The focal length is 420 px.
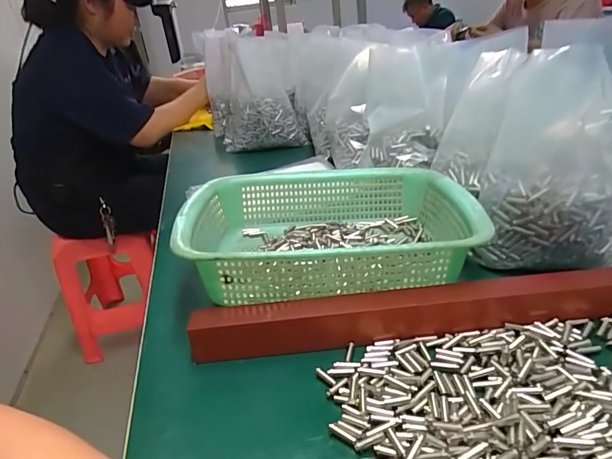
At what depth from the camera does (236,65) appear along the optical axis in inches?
36.98

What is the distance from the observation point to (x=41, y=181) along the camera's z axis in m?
1.20

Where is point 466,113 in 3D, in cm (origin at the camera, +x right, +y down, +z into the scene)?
(19.4, -13.9, 50.1)

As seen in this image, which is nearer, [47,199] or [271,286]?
[271,286]

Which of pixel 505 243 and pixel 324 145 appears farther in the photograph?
pixel 324 145

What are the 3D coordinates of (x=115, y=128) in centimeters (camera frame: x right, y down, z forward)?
(-51.0, -27.0, 112.0)

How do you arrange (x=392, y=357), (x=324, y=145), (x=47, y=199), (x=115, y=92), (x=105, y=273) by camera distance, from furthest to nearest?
(x=105, y=273), (x=47, y=199), (x=115, y=92), (x=324, y=145), (x=392, y=357)

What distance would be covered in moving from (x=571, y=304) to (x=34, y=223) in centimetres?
140.3

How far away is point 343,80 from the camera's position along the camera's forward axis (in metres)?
0.74

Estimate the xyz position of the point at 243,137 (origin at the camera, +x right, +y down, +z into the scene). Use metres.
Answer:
(-0.137, -0.200, 0.906)

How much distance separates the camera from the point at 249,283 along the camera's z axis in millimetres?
374

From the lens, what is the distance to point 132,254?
53.96 inches

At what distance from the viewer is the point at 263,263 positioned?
36.0 cm

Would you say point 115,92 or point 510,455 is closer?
point 510,455

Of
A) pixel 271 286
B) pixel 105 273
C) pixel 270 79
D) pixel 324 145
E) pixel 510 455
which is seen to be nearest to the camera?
pixel 510 455

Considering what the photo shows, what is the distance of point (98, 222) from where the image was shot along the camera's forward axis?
4.152ft

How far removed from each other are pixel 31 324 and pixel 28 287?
13.6cm

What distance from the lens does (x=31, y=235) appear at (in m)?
1.29

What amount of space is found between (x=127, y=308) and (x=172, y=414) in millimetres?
1272

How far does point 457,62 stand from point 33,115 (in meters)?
1.09

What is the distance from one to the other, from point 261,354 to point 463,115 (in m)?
0.37

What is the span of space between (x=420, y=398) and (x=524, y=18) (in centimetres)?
151.0

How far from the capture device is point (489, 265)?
1.446ft
